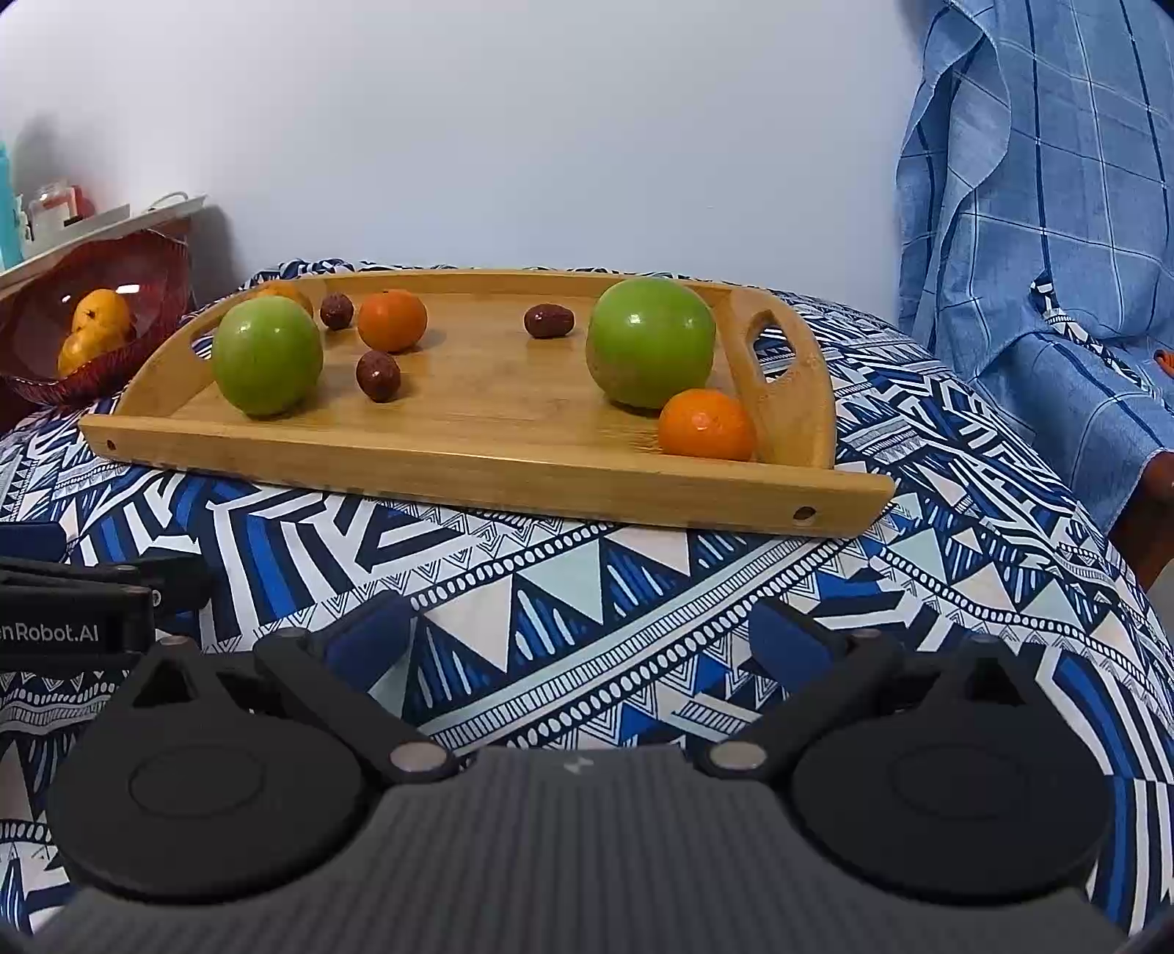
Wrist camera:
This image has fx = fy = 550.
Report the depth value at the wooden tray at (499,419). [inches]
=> Depth: 9.3 in.
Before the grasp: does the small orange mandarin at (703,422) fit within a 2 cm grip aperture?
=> no
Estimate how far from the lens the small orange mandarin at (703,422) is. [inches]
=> I'd say 7.3 in.
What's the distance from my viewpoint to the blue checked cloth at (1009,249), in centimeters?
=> Roughly 42.4 cm.
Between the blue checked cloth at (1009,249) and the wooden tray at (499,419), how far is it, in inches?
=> Straight line: 22.7 in.
